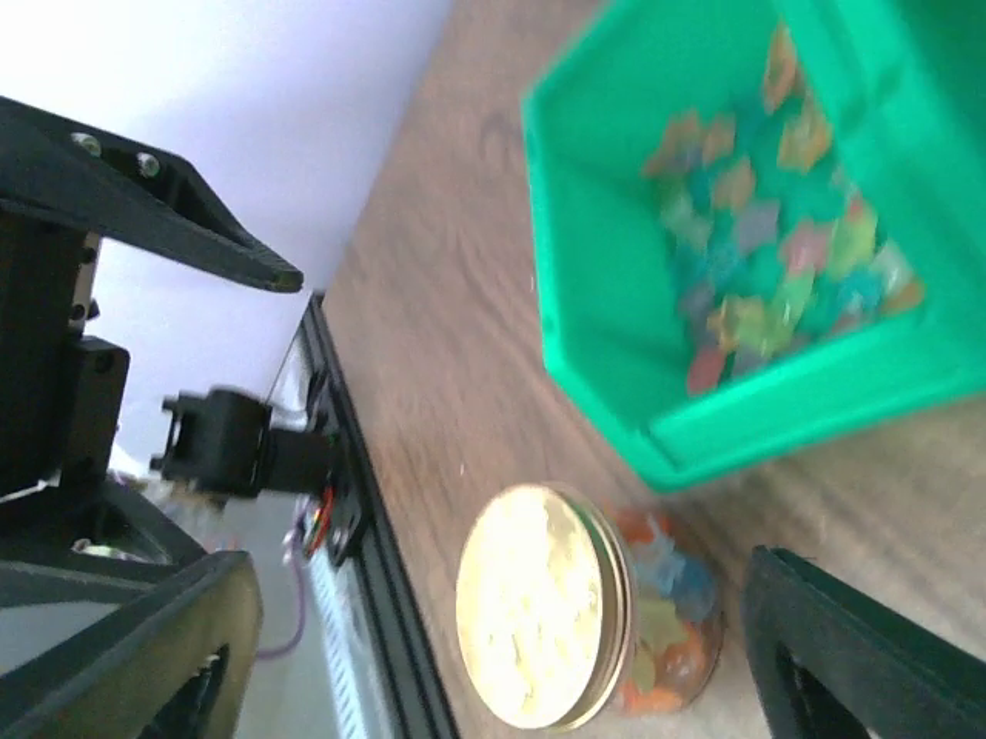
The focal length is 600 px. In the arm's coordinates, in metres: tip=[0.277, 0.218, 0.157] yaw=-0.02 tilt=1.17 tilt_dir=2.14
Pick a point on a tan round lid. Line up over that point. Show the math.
Tan round lid: pixel (529, 608)
Spot straight below the gripper: (909, 614)
Gap right in the picture ≈ -0.097 m
Gap up in the picture ≈ 0.003 m
Picture right, in the arm's axes = (cos(yaw), sin(yaw)) = (cos(-0.02), sin(-0.02)) = (1.000, -0.020)
Picture up, in the arm's axes = (-sin(yaw), cos(yaw)) = (0.020, 1.000)
Move = gap right × picture right + gap up × picture up = -0.097 × (1.000, -0.020) + 0.003 × (0.020, 1.000) = (-0.097, 0.005) m
New position = tip + move = (0.277, 0.218) + (-0.097, 0.005) = (0.180, 0.223) m
Distance to move = √((-0.097)² + 0.005²) = 0.097 m
Lined up to begin with (within 0.02 m)? 0.097 ≥ 0.02, so no
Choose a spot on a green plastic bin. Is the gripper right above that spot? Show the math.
Green plastic bin: pixel (895, 68)
Spot straight below the gripper: (909, 614)
Gap right in the picture ≈ 0.059 m (measured in the arm's xy plane; from this camera angle, the point appears left of the landing spot)
Gap up in the picture ≈ 0.108 m
Picture right, in the arm's axes = (cos(yaw), sin(yaw)) = (cos(-0.02), sin(-0.02)) = (1.000, -0.020)
Picture up, in the arm's axes = (-sin(yaw), cos(yaw)) = (0.020, 1.000)
Move = gap right × picture right + gap up × picture up = 0.059 × (1.000, -0.020) + 0.108 × (0.020, 1.000) = (0.061, 0.107) m
New position = tip + move = (0.277, 0.218) + (0.061, 0.107) = (0.338, 0.325) m
Distance to move = √(0.061² + 0.107²) = 0.123 m
Lined up (within 0.02 m)? 0.123 ≥ 0.02, so no
